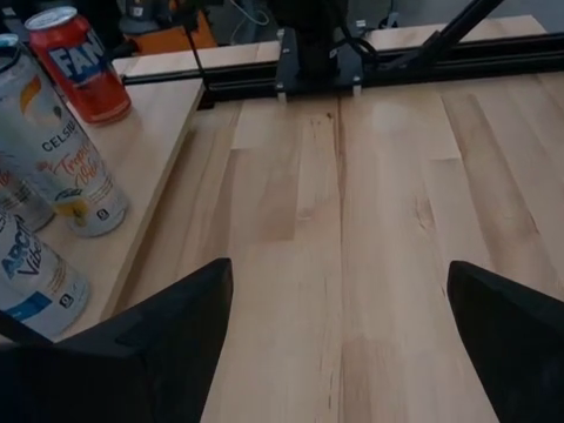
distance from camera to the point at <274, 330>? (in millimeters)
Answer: 319 mm, roughly.
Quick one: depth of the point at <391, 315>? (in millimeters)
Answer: I'd say 307 mm.
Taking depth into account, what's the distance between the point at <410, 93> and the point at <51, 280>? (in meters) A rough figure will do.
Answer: I get 0.47 m.
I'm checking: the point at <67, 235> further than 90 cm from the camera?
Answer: no
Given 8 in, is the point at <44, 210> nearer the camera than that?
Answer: no
